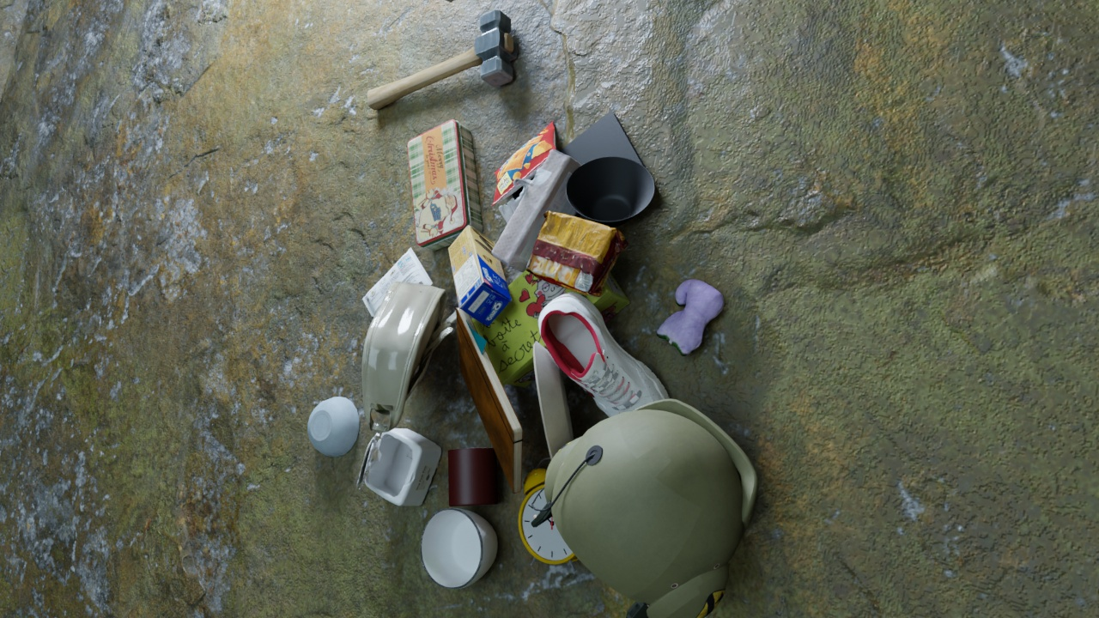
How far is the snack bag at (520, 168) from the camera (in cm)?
122.9
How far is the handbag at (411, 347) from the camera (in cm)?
121.3
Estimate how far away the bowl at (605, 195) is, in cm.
112.3
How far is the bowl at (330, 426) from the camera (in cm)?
137.8
